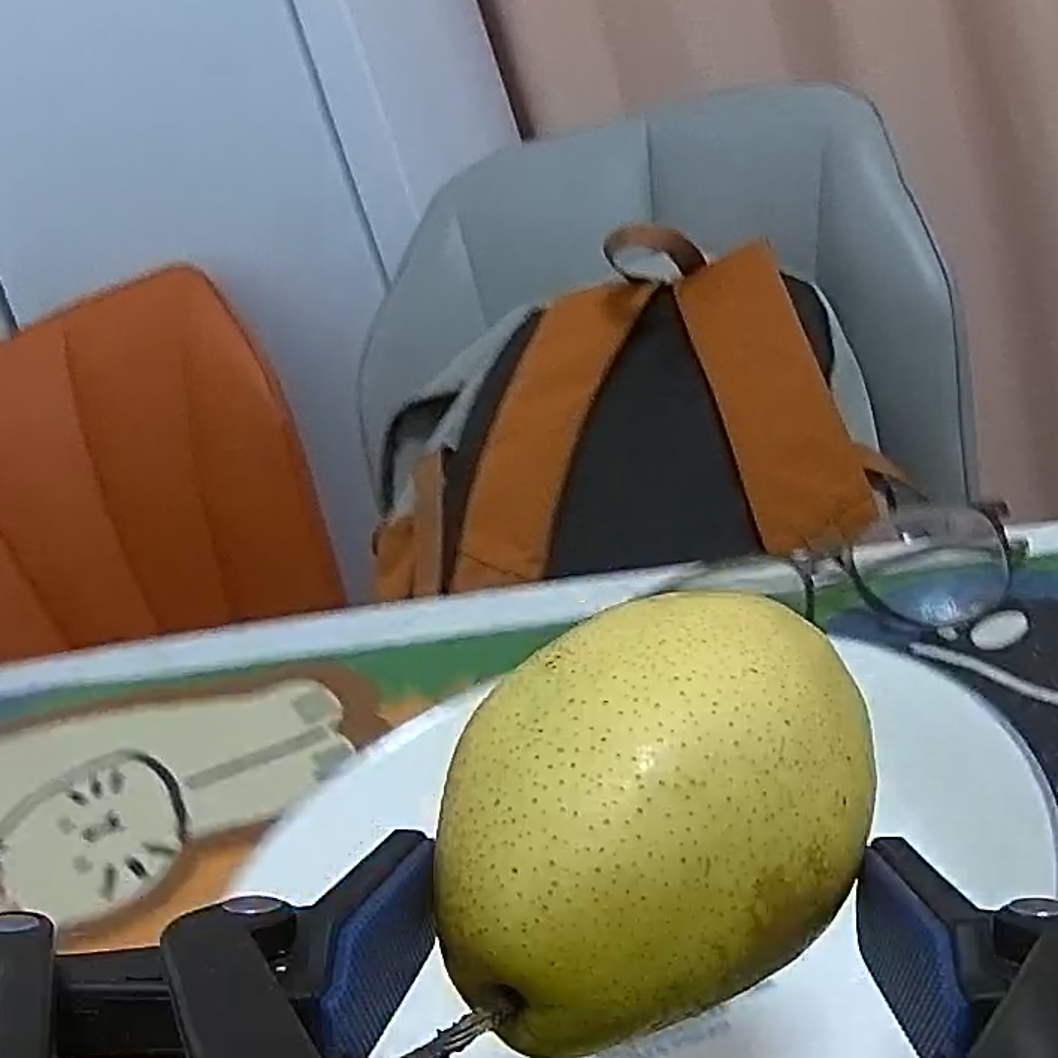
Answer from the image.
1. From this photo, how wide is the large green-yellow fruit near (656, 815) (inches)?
That'd be about 2.3 in.
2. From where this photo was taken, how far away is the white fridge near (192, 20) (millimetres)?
942 mm.
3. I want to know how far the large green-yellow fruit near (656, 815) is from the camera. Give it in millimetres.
Around 118 mm.
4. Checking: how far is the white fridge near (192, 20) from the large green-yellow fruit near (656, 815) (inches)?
Approximately 43.7 in.
